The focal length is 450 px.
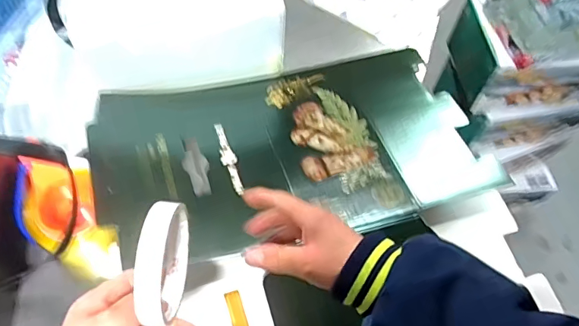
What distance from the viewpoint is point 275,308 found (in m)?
0.527

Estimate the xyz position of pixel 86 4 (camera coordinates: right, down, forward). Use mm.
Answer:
(-290, -222, 645)

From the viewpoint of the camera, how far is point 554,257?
1.354 metres

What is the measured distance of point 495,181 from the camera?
2.187ft

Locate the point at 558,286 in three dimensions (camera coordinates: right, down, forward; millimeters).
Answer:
(795, 370, 1361)

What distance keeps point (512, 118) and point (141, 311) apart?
3.426 ft

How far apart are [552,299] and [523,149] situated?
708 millimetres

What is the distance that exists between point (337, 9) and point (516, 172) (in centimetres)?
85.2

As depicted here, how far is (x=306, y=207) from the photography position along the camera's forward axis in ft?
1.309

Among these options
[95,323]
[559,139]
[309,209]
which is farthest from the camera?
[559,139]

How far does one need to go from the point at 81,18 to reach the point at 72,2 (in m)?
0.029

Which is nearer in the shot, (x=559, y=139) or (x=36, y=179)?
(x=36, y=179)

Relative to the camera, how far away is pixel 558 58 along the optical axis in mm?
944

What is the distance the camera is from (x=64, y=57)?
0.721 metres

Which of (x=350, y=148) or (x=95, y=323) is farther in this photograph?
(x=350, y=148)

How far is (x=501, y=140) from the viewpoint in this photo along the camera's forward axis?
116.2cm

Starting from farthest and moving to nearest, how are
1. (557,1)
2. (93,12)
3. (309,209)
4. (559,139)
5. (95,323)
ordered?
(559,139), (557,1), (93,12), (309,209), (95,323)

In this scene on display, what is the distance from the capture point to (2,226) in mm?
522

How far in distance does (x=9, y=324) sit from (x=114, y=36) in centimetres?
41.1

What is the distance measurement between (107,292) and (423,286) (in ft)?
0.739

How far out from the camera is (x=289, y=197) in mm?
410

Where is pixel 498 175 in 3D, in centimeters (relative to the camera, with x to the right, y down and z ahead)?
(29.9, 2.1, 66.9)

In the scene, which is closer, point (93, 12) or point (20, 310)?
point (20, 310)
